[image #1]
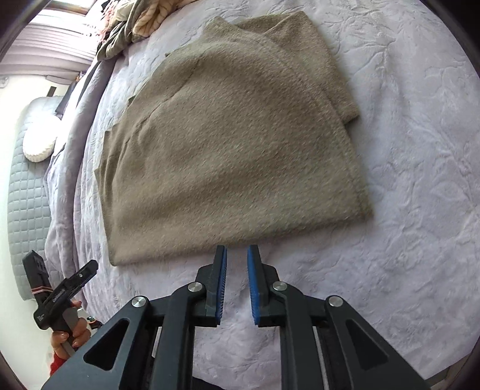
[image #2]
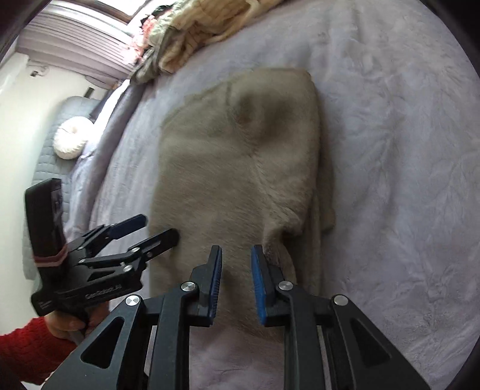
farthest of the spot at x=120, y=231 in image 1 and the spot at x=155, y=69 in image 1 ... the spot at x=120, y=231 in image 1
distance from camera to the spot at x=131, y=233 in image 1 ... 25.6 cm
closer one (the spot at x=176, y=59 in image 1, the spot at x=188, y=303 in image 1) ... the spot at x=188, y=303 in image 1
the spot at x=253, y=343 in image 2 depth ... 13.1 cm
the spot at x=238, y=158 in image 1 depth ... 15.9 cm
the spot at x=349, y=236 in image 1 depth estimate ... 11.2 cm
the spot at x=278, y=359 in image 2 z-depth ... 11.4 cm
